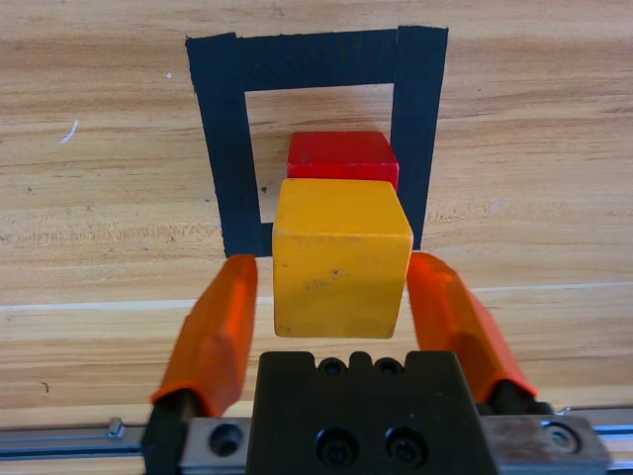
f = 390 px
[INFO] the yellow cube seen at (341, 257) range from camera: 0.11 meters
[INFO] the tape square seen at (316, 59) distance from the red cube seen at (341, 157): 0.05 meters
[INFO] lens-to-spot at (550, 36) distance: 0.15 meters
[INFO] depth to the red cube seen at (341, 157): 0.14 meters
